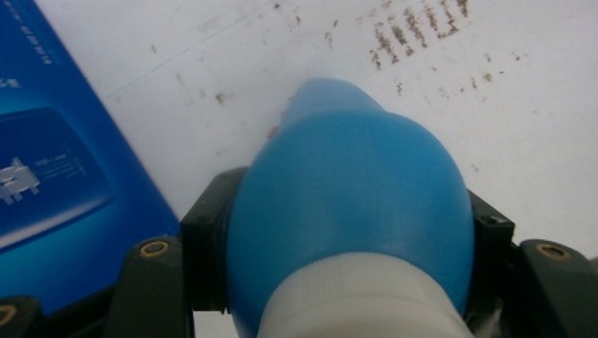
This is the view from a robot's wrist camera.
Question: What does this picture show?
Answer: A robot gripper's black fingers hold a blue bottle-like object with a white top over a scuffed white surface, with a blue printed item to the left.

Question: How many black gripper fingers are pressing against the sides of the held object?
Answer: There are two.

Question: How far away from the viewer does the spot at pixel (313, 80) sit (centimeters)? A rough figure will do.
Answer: 22 cm

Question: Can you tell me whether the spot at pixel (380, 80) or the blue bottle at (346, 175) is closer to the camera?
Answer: the blue bottle at (346, 175)

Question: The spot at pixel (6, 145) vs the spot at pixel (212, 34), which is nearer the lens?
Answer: the spot at pixel (6, 145)

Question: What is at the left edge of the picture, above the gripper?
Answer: A blue printed box or package

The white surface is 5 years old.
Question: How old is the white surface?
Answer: 5 years

